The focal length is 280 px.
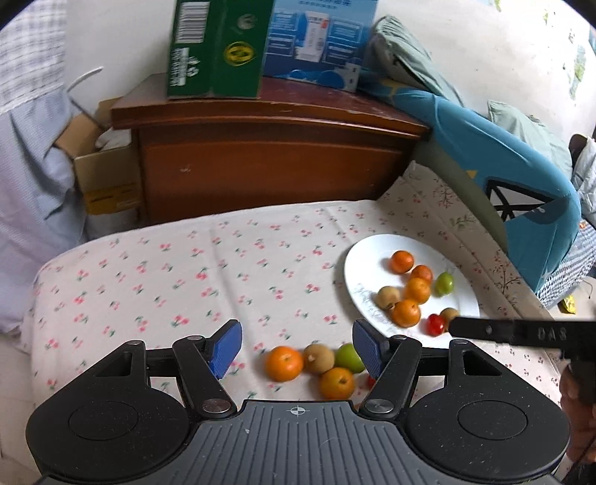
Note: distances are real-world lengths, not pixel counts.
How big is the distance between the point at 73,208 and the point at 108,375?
54.7 cm

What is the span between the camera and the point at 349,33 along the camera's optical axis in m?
0.431

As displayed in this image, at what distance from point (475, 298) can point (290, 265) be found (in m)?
0.276

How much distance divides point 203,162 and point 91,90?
53.4 centimetres

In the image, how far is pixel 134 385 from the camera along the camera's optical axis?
0.061 m

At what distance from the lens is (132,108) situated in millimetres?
248

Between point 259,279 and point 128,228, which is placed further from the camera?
point 128,228

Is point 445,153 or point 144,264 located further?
point 445,153

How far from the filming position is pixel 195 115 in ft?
0.940

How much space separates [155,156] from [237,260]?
0.587ft

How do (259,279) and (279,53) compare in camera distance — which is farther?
(279,53)

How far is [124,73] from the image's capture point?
49.2 cm

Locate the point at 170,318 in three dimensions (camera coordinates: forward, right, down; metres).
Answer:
(0.260, -0.132, 0.062)

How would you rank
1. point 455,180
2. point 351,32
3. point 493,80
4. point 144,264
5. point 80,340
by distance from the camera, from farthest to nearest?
point 493,80 > point 351,32 > point 455,180 > point 144,264 > point 80,340

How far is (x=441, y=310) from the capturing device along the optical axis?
1.023 ft

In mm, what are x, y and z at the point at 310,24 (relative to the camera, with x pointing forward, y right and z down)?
(426, 25, -484)

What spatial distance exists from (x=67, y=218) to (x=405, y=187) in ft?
2.156

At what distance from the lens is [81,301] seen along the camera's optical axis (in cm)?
23.9

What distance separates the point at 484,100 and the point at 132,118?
1.236m

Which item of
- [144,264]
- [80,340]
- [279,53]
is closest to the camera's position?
[80,340]

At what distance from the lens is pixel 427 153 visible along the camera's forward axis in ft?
1.448

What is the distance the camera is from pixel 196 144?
326 millimetres

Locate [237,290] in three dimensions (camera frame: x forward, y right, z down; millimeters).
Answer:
(304, -69, 36)
